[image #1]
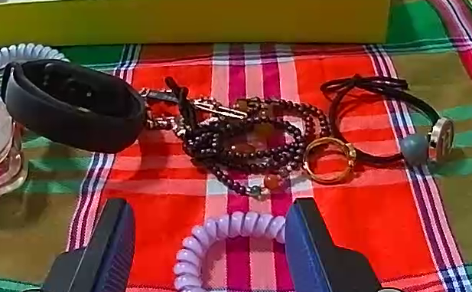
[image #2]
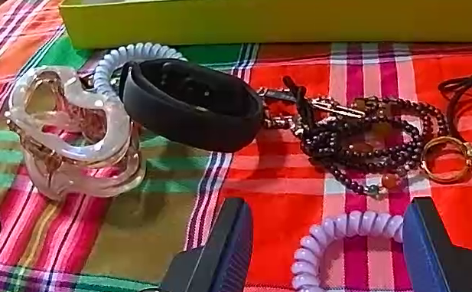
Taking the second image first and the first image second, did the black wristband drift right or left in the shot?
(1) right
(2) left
2
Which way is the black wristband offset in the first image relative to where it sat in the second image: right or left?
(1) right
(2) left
2
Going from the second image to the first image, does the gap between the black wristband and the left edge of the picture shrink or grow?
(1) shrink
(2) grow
1
